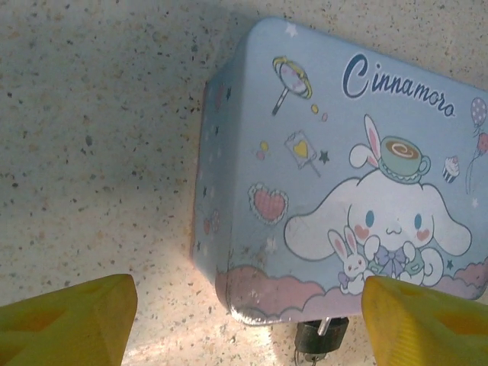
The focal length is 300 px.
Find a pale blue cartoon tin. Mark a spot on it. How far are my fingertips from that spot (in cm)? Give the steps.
Where the fingertips would meet: pixel (247, 291), depth ≈ 9.3 cm
Pale blue cartoon tin: pixel (343, 164), depth ≈ 13.7 cm
Ahead = object depth - fingertip depth = 13.7 - 9.3 = 4.4 cm
Right of the fingertips ≈ 4.5 cm
Down from the fingertips ≈ -4.3 cm
Total distance = sqrt(ahead^2 + right^2 + down^2) = sqrt(4.4^2 + 4.5^2 + (-4.3)^2) = 7.6 cm
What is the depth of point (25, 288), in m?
0.150
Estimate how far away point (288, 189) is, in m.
0.125
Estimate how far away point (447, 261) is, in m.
0.166
